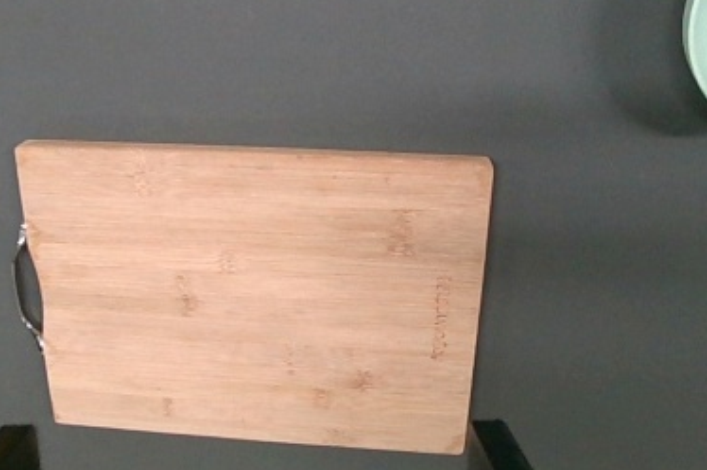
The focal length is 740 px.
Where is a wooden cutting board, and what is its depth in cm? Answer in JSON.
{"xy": [286, 297], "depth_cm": 53.1}
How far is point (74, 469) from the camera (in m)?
0.623
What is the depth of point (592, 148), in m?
0.481
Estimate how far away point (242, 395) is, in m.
0.566
